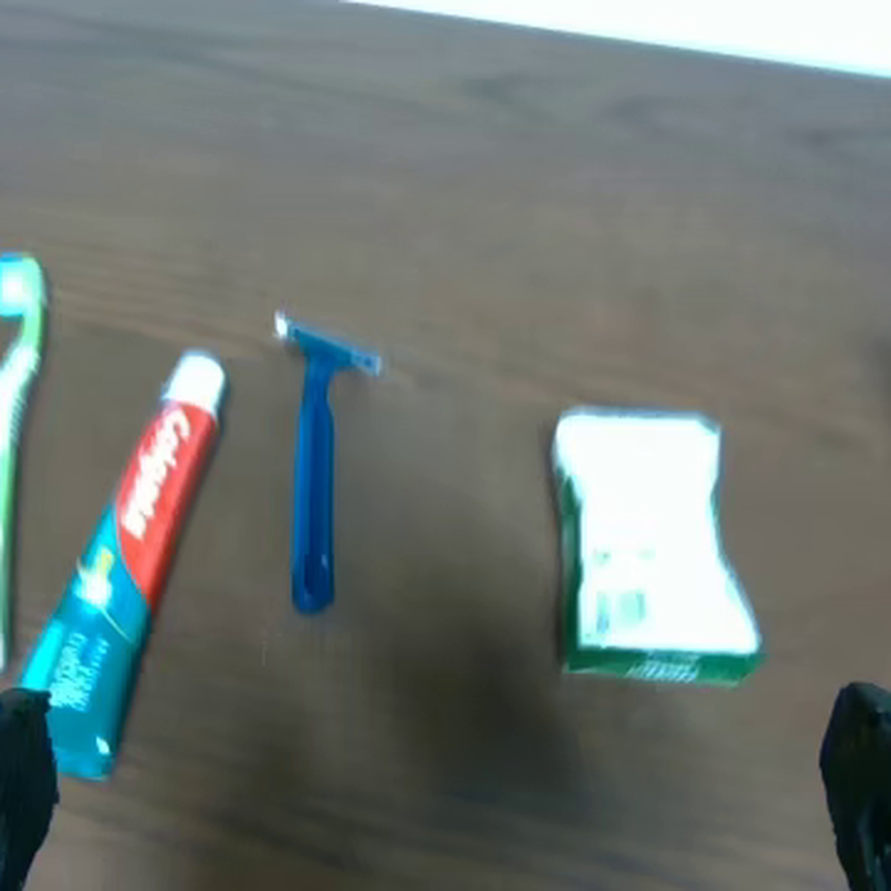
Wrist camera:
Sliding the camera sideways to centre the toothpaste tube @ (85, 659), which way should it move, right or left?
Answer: Left
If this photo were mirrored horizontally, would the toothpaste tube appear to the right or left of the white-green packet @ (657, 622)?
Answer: Right
